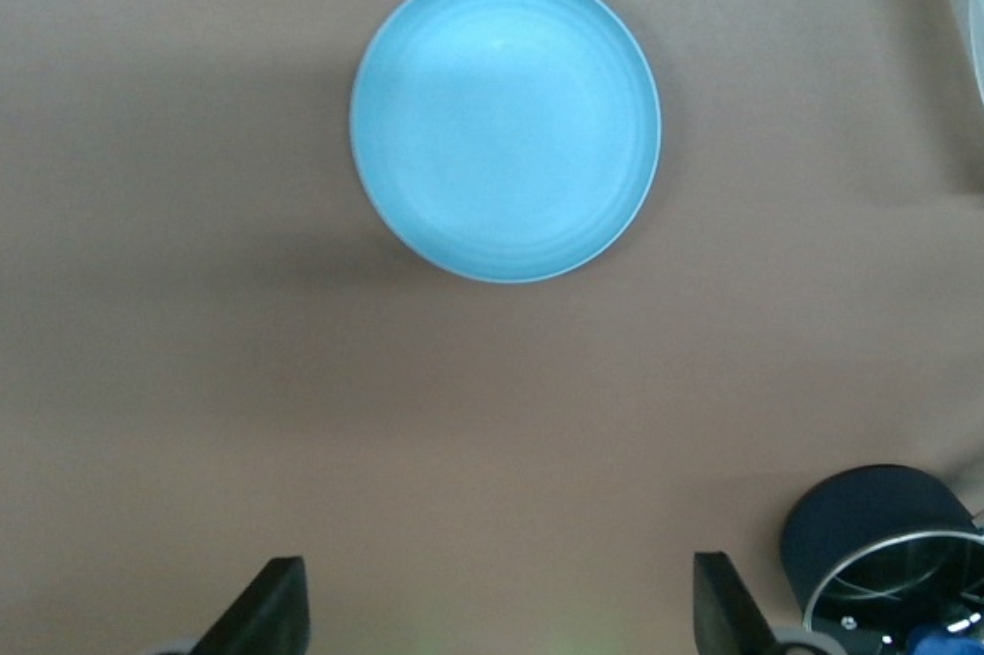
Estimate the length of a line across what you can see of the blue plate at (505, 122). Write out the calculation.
Actual span ≈ 20.0 cm
Edges: (351, 124), (659, 124)
Apparent span = 659 − 351 = 308 px
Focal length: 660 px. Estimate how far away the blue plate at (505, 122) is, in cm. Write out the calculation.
Depth = focal length × actual span / apparent span = 660 × 20.0 / 308 = 42.9 cm
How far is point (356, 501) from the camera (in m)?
0.570
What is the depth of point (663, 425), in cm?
53.2
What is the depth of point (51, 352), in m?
0.516
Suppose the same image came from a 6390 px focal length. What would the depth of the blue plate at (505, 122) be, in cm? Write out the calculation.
Depth = focal length × actual span / apparent span = 6390 × 20.0 / 308 = 414.9 cm
